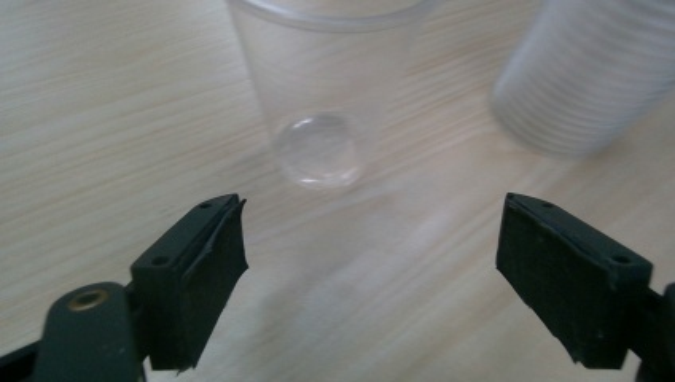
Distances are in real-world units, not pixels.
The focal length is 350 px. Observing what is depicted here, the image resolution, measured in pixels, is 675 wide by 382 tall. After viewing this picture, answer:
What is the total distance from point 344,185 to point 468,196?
0.204 feet

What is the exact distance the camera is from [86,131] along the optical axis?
0.17 meters

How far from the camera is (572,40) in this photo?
0.485 feet

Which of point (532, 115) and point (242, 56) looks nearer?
point (532, 115)

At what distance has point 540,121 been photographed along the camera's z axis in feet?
0.58

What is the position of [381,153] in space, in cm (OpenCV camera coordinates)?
(2.3, -2.0, 18.2)

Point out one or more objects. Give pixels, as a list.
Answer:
- cup [327, 102]

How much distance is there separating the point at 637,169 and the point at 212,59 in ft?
0.83

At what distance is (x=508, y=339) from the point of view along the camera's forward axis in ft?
0.46

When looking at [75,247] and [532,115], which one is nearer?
[75,247]

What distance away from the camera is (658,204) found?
0.587 feet

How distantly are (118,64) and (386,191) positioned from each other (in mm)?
171

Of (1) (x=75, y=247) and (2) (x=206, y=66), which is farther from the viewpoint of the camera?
(2) (x=206, y=66)

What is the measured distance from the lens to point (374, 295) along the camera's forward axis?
14.4 centimetres

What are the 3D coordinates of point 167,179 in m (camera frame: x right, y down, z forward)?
(-0.081, -0.006, 0.164)

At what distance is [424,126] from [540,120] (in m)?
0.06

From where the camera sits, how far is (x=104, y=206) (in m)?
0.15

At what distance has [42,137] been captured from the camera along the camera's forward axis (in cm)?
17.0
